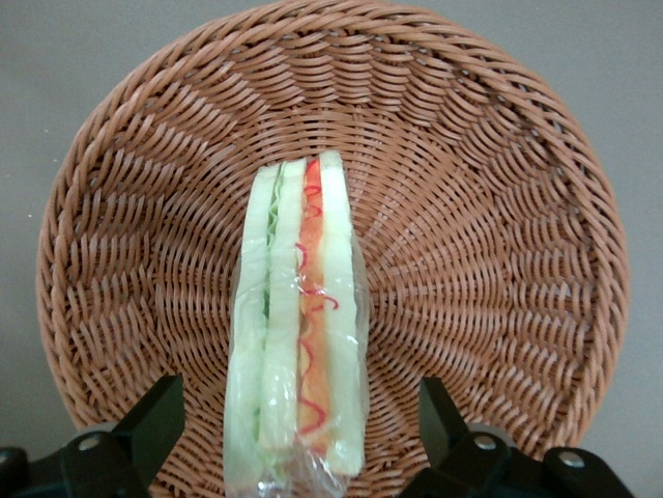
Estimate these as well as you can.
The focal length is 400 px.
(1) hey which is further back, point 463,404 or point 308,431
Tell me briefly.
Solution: Probably point 463,404.
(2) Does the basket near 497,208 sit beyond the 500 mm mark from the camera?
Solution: nope
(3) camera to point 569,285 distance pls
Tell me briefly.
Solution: Somewhere near 209 mm.
